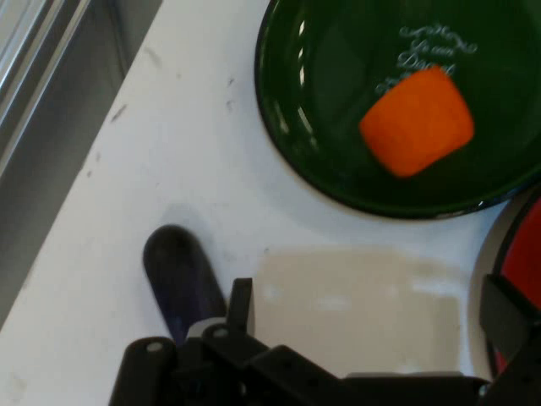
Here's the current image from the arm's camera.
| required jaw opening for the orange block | 0.061 metres. |
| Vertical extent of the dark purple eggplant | 0.040 metres. |
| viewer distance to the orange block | 0.299 metres. |
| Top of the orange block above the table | 0.060 metres. |
